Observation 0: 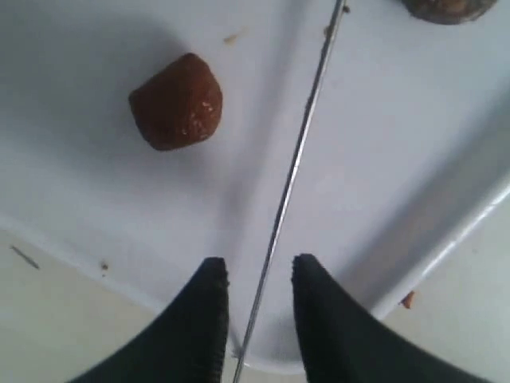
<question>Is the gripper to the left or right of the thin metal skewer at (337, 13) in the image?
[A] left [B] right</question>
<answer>A</answer>
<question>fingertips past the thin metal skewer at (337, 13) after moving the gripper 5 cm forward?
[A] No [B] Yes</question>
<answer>B</answer>
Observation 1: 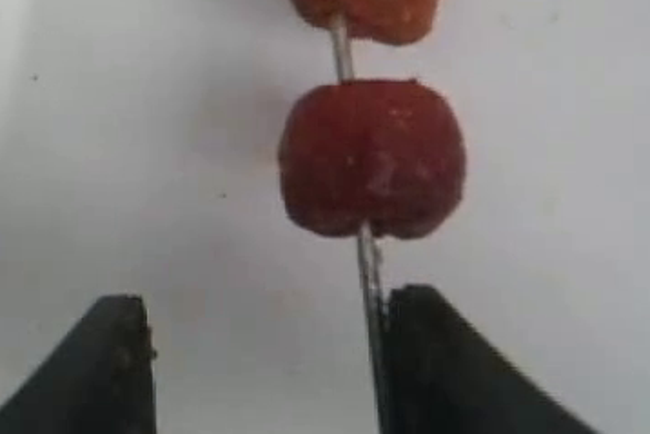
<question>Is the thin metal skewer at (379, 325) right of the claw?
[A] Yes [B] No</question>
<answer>A</answer>
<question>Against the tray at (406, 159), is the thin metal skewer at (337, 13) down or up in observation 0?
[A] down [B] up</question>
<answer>B</answer>
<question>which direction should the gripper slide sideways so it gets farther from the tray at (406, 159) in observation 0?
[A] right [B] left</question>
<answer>B</answer>
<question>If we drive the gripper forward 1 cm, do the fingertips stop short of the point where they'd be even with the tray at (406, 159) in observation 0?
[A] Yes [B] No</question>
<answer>A</answer>
